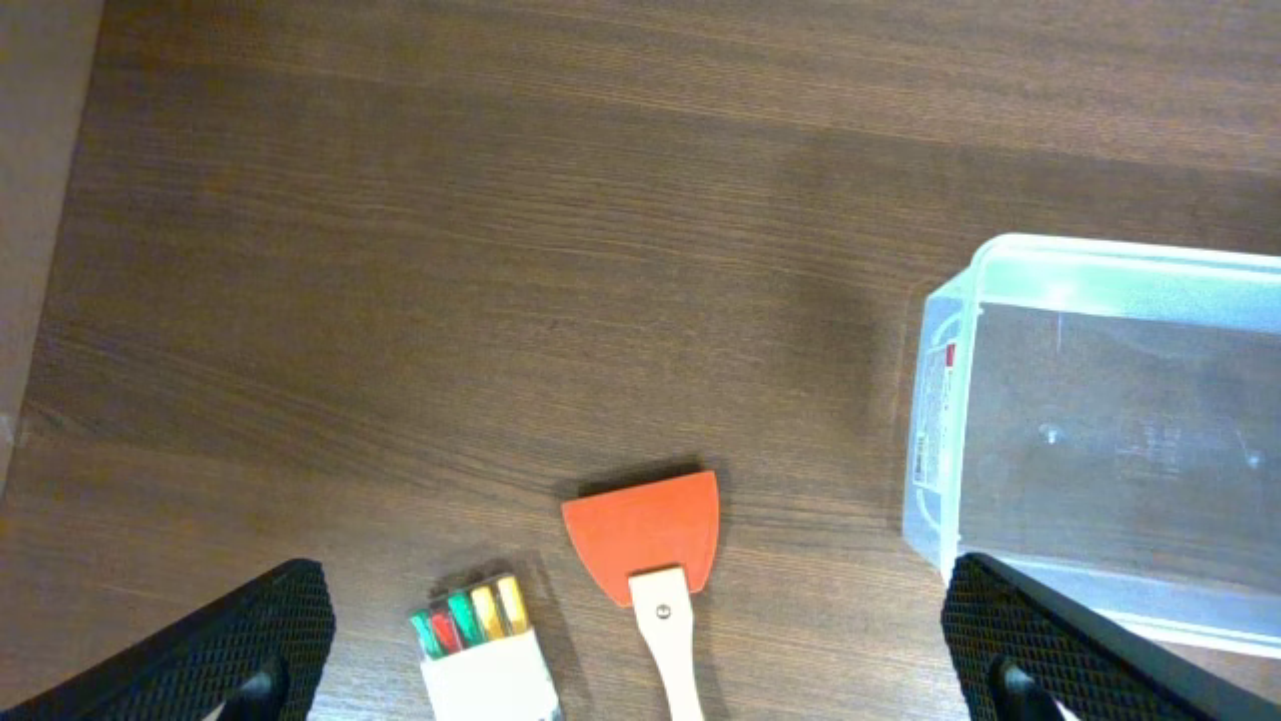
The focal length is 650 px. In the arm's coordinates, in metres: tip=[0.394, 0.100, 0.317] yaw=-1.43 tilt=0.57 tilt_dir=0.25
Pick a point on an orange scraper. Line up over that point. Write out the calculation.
Orange scraper: at (647, 527)
Where the gripper would land: (675, 470)
Gap right in the picture: about -0.017 m
Gap up in the picture: about -0.035 m
Picture right, in the arm's axes = (cos(yaw), sin(yaw)) = (cos(-1.43), sin(-1.43)) = (0.140, -0.990)
Picture up, in the arm's axes = (-sin(yaw), cos(yaw)) = (0.990, 0.140)
Move = gap right * picture right + gap up * picture up = -0.017 * (0.140, -0.990) + (-0.035) * (0.990, 0.140) = (-0.037, 0.012) m
New position = tip + move = (0.394, 0.100) + (-0.037, 0.012) = (0.357, 0.112) m
Distance to move = sqrt((-0.037)^2 + 0.012^2) = 0.039 m
Already lined up (within 0.02 m)? 0.039 >= 0.02, so no
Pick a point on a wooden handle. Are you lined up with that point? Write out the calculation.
Wooden handle: at (661, 591)
Where the gripper would land: (675, 470)
Gap right in the picture: about -0.007 m
Gap up in the picture: about -0.074 m
Picture right, in the arm's axes = (cos(yaw), sin(yaw)) = (cos(-1.43), sin(-1.43)) = (0.140, -0.990)
Picture up, in the arm's axes = (-sin(yaw), cos(yaw)) = (0.990, 0.140)
Move = gap right * picture right + gap up * picture up = -0.007 * (0.140, -0.990) + (-0.074) * (0.990, 0.140) = (-0.074, -0.003) m
New position = tip + move = (0.394, 0.100) + (-0.074, -0.003) = (0.320, 0.097) m
Distance to move = sqrt((-0.074)^2 + (-0.003)^2) = 0.074 m
Lined up (within 0.02 m)? 0.074 >= 0.02, so no
